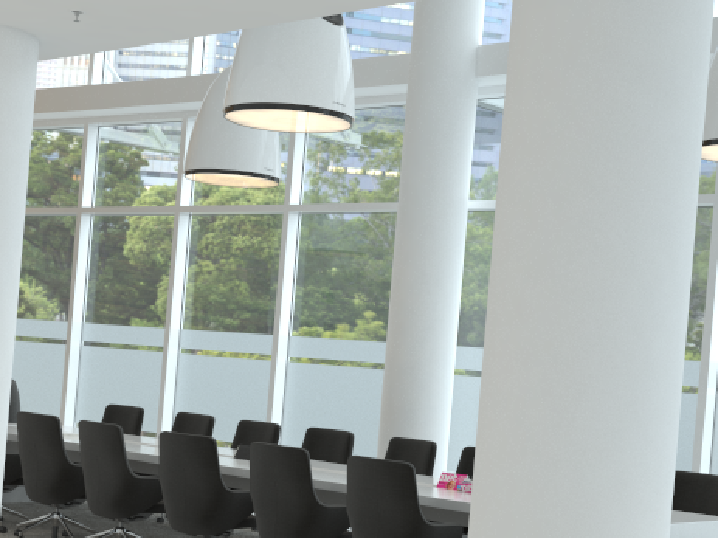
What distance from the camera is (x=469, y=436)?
13.3 meters

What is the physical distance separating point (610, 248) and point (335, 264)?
10143 millimetres

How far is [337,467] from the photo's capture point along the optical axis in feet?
33.6

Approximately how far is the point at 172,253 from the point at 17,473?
18.4 feet

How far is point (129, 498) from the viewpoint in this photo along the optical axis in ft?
30.3

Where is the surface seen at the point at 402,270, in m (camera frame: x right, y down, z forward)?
(0.40, 0.02, 12.88)

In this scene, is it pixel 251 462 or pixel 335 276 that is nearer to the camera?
pixel 251 462

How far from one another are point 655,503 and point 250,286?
35.9 feet

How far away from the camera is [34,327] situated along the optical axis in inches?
669

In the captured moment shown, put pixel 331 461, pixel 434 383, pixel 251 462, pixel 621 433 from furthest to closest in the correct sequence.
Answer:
pixel 434 383 > pixel 331 461 > pixel 251 462 > pixel 621 433

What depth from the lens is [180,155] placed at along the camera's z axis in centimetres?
1575

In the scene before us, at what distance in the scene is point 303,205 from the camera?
14661mm

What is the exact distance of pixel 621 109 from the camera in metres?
4.47

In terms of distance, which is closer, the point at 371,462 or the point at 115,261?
the point at 371,462

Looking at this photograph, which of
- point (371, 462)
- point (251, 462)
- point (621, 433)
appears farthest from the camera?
point (251, 462)

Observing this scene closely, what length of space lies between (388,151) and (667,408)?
32.6 ft

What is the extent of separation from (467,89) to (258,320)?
3675mm

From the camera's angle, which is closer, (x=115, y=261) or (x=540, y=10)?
(x=540, y=10)

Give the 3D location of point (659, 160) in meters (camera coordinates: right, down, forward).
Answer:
(0.94, -0.34, 4.49)

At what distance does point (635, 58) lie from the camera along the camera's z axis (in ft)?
14.7

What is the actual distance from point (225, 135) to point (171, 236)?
13.6ft

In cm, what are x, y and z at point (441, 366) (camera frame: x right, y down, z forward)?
(75, 91, 1278)

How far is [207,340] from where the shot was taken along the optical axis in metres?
15.5
